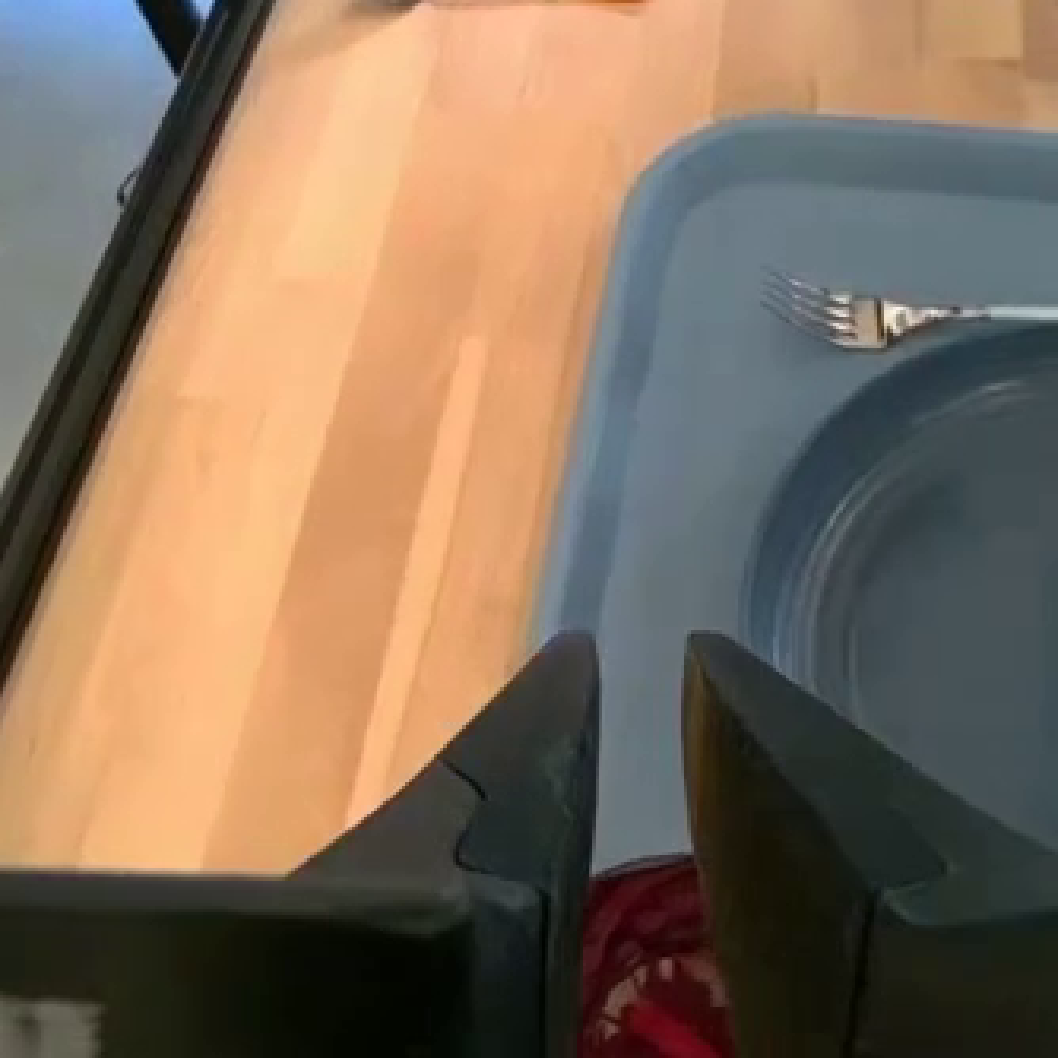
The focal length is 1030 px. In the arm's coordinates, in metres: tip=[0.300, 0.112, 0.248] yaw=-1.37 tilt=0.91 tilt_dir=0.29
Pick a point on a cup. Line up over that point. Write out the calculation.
Cup: pixel (609, 980)
Where the gripper would land: (655, 914)
Offset right in the image ≈ -0.011 m
Offset up in the image ≈ -0.013 m
Image right, in the arm's axes = (cos(yaw), sin(yaw)) = (cos(-1.37), sin(-1.37)) = (0.199, -0.980)
Image up, in the arm's axes = (-sin(yaw), cos(yaw)) = (0.980, 0.199)
Move = offset right × image right + offset up × image up = -0.011 × (0.199, -0.980) + (-0.013) × (0.980, 0.199) = (-0.015, 0.008) m
Target = tip + move = (0.300, 0.112) + (-0.015, 0.008) = (0.285, 0.120) m
Length of the move = √((-0.015)² + 0.008²) = 0.017 m
Lined up before the move (within 0.02 m)? 0.017 < 0.02, so yes
